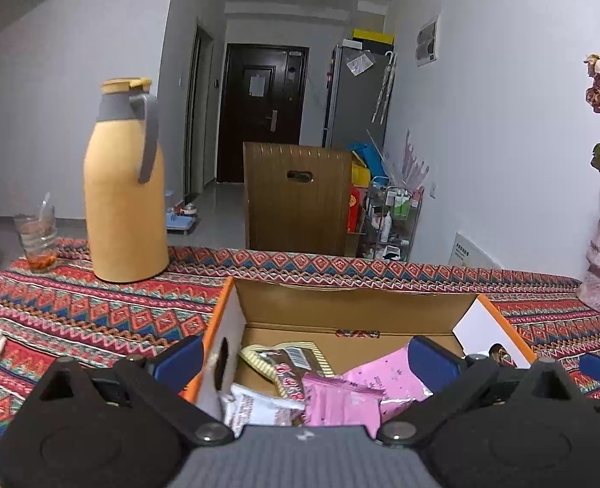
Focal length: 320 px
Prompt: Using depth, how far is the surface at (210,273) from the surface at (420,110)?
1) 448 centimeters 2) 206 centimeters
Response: 2

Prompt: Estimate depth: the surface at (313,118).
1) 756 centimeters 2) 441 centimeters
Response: 2

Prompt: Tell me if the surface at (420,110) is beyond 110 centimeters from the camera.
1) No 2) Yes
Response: 2

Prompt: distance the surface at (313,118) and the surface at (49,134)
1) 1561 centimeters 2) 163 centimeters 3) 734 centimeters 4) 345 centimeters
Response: 4

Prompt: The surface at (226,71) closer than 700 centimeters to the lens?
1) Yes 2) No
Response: 1

